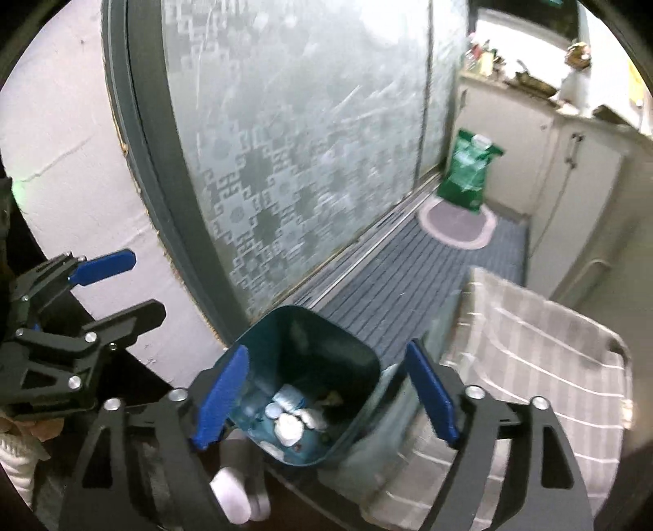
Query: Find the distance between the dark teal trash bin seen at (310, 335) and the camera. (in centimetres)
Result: Somewhere near 46.3 cm.
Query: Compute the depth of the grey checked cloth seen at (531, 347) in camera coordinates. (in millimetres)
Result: Close to 181 mm.
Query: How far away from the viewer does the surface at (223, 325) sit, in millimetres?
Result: Around 467 mm.
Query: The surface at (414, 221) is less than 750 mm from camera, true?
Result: no
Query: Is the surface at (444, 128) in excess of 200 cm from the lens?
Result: no
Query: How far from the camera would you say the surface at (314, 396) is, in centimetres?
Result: Estimated at 56.2 cm.
